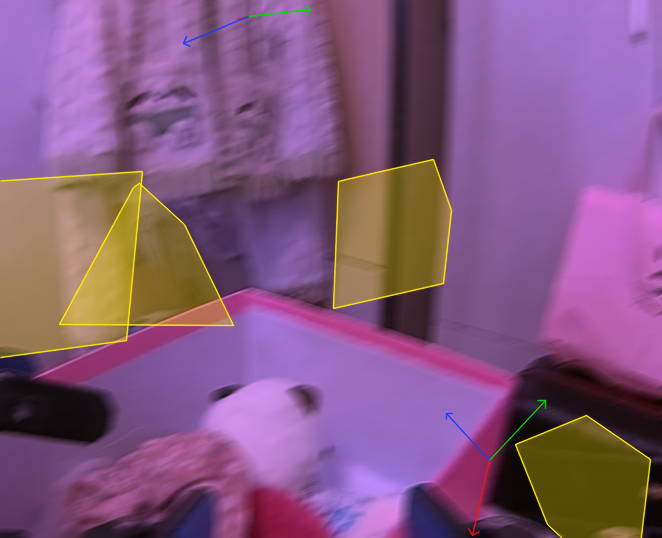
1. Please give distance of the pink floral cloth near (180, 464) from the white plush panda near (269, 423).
About 2.8 in
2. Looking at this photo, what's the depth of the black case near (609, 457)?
About 26.2 in
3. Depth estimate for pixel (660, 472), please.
About 24.6 in
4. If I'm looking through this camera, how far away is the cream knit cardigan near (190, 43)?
About 35.0 in
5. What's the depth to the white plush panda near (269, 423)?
About 11.5 in
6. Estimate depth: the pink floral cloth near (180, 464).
About 9.1 in
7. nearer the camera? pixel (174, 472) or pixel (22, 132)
Pixel (174, 472)
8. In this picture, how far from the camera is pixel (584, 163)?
About 32.5 in
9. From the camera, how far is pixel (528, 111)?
About 33.8 in
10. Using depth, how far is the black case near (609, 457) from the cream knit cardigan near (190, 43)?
About 35.8 in
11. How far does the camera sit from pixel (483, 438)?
About 10.0 in
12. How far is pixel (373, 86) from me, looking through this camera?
About 43.9 in
